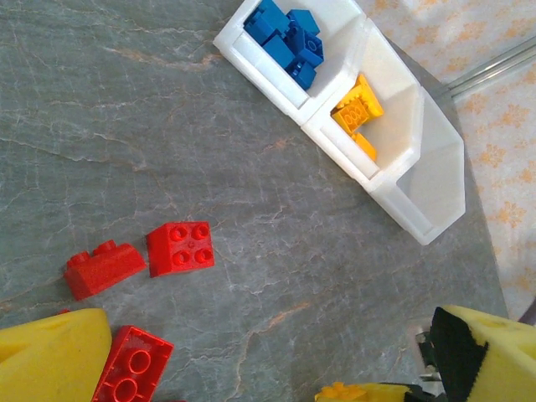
1. How far to go forward till I'm level with the red lego located at (179, 246) (inches)? Roughly is fine.
The red lego located at (179, 246): 4 inches.
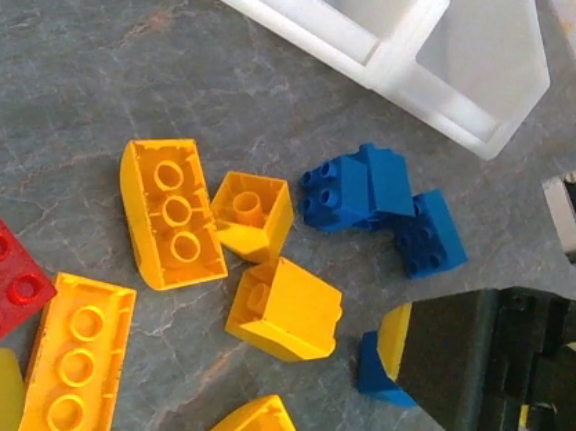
2. How far to go forward till I'm level with the yellow lego located at (79, 350) (inches)? Roughly is fine.
The yellow lego located at (79, 350): 3 inches.
